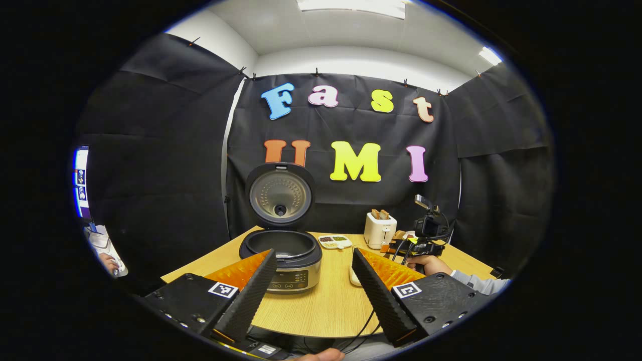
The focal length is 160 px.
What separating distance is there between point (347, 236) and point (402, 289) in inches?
31.68

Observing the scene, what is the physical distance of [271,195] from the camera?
486mm

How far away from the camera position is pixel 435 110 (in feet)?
2.885

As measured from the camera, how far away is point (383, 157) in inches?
38.12

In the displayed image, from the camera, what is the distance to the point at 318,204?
96.5 cm

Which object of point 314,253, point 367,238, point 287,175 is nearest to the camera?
point 314,253

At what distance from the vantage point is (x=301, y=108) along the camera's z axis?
0.991 metres

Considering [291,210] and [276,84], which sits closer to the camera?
[291,210]

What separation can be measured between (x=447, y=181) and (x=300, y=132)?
1060 mm

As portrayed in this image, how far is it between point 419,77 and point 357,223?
158.5 cm

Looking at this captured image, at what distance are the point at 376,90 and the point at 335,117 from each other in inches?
17.57

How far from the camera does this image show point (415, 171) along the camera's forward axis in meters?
0.919

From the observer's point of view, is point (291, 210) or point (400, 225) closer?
point (291, 210)

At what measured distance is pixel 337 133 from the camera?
97.8cm

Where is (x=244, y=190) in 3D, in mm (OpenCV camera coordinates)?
(-502, 57, 972)

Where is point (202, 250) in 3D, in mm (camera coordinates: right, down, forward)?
(-754, 499, 732)

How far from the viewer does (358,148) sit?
3.190 ft

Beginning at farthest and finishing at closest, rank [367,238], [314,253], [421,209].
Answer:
1. [421,209]
2. [367,238]
3. [314,253]

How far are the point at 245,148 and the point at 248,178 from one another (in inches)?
25.85

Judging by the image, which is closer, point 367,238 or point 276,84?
point 367,238

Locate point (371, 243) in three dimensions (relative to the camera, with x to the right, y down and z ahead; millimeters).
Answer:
(230, 313, 645)

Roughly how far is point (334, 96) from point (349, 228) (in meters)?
1.022

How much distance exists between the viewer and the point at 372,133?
968 mm
